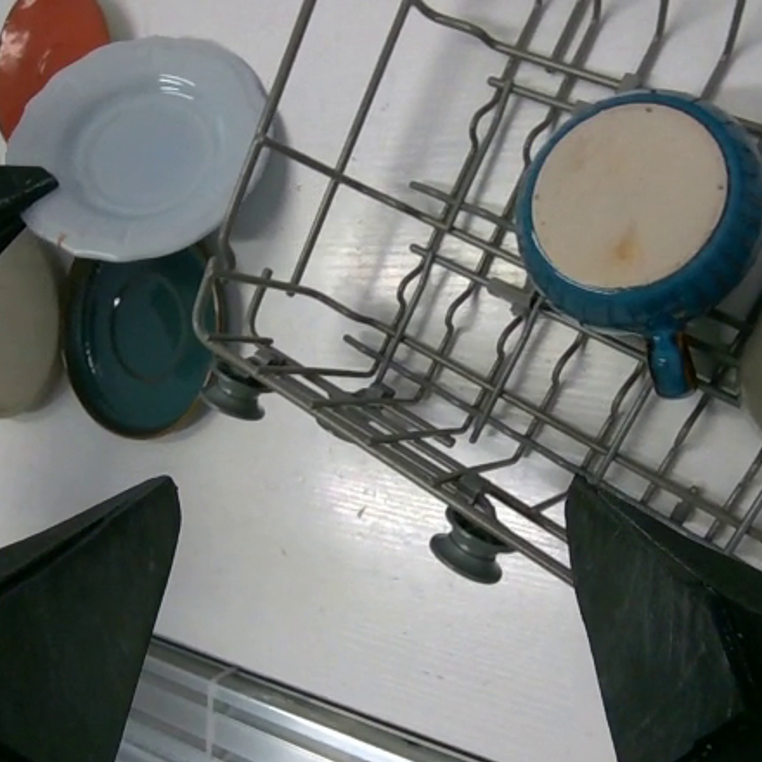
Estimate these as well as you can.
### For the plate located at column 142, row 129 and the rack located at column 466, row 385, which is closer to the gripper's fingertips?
The rack

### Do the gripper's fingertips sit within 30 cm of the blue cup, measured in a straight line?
Yes

